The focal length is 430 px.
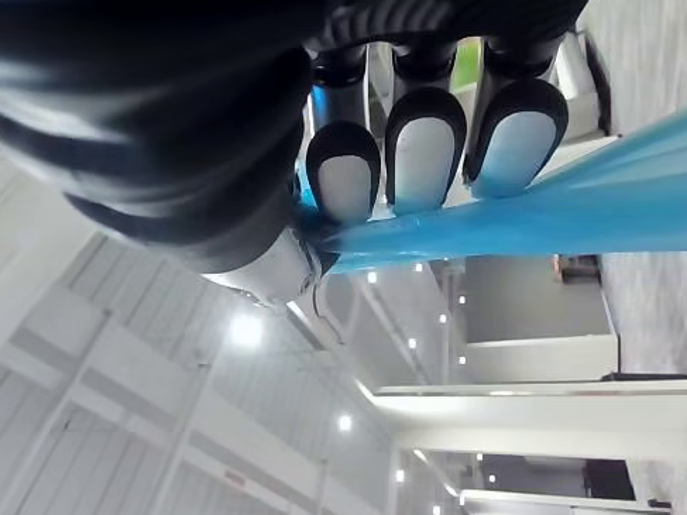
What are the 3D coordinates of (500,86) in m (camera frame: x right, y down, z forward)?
(0.036, -0.039, 0.096)

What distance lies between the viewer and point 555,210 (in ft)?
0.299

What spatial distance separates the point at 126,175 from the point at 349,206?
60mm

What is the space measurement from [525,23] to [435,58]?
0.021 metres

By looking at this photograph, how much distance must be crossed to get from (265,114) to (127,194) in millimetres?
21

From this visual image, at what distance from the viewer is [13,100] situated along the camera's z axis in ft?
0.142

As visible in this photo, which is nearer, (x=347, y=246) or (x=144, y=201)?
(x=144, y=201)

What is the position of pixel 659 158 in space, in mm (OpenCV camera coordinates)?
(59, -18, 77)

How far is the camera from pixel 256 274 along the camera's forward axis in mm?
91

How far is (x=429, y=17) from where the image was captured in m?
0.071

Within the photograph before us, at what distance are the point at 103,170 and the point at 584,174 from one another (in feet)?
0.296

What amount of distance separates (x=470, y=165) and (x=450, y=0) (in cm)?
4.7

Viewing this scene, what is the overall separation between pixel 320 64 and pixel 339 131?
22 mm

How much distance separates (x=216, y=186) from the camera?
6.2cm

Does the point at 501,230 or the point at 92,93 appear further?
the point at 501,230

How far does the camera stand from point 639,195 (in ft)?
0.254

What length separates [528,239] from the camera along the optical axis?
0.319 ft

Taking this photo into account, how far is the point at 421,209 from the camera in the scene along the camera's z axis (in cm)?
11.0

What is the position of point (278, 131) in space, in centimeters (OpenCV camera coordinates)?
(-1.0, -1.9, 6.3)

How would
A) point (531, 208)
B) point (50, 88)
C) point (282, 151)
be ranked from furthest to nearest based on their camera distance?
point (531, 208) → point (282, 151) → point (50, 88)

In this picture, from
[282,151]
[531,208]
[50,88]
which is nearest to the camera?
[50,88]

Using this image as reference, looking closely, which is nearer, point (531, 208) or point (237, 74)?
point (237, 74)

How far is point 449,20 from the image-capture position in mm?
73
